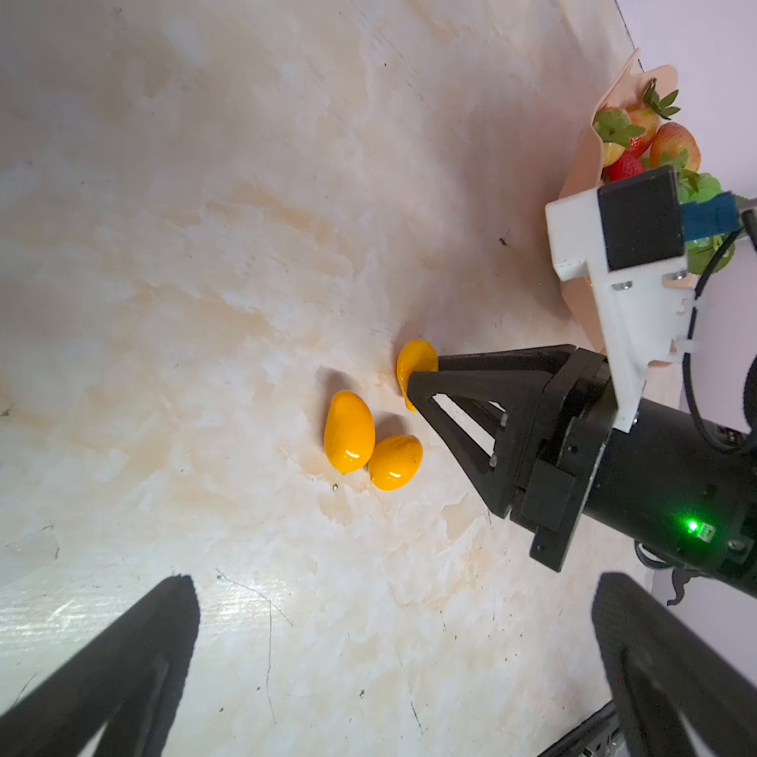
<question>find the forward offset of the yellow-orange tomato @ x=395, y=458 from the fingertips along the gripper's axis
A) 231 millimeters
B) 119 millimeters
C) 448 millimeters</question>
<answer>B</answer>
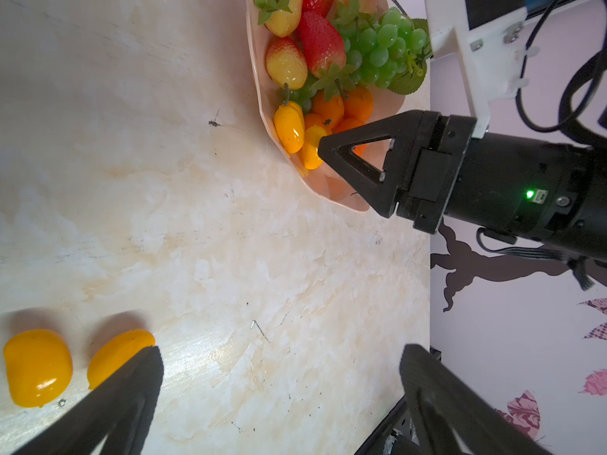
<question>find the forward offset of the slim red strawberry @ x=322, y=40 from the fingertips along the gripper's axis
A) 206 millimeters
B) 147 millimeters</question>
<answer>A</answer>
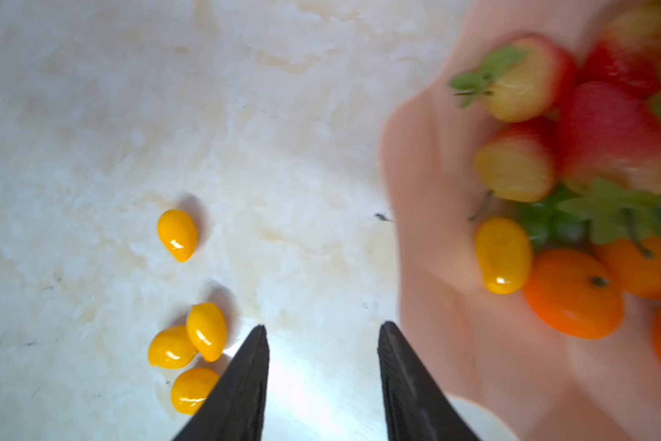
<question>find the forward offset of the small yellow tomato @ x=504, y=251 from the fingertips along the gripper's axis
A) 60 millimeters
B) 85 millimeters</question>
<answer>A</answer>
